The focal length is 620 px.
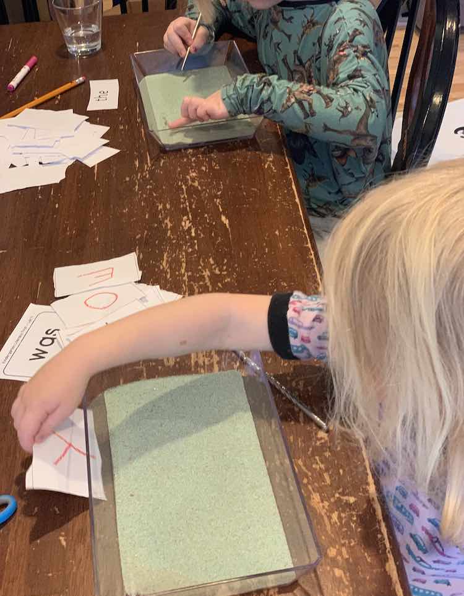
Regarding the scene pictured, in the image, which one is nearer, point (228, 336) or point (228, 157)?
point (228, 336)

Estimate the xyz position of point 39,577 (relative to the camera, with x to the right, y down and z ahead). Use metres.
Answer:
(-0.18, 0.26, 0.58)

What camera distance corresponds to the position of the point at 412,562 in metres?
0.82

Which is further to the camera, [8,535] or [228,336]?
[228,336]

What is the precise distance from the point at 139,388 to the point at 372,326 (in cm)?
28

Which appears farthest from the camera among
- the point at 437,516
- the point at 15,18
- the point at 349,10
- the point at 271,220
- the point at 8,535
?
the point at 15,18

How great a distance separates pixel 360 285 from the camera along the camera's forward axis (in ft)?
2.04

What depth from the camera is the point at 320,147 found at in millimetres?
1329

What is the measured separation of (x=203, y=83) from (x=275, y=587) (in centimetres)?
101

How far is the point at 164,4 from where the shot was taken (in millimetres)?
2027

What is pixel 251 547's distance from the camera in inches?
22.6

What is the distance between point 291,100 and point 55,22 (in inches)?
30.3

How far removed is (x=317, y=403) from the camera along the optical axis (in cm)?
71

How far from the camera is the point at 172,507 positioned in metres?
0.61

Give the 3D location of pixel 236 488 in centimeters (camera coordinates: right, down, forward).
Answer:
(0, 19, 62)

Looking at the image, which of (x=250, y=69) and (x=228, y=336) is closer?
(x=228, y=336)

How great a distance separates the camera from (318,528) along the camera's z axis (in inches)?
23.6

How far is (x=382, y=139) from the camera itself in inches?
51.3

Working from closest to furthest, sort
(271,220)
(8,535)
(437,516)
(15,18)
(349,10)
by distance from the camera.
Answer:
(8,535)
(437,516)
(271,220)
(349,10)
(15,18)

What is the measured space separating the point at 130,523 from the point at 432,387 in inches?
12.8

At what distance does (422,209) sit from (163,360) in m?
0.35

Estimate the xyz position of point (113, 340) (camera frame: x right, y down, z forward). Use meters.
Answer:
(-0.14, 0.05, 0.72)

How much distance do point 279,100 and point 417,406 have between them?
68 cm
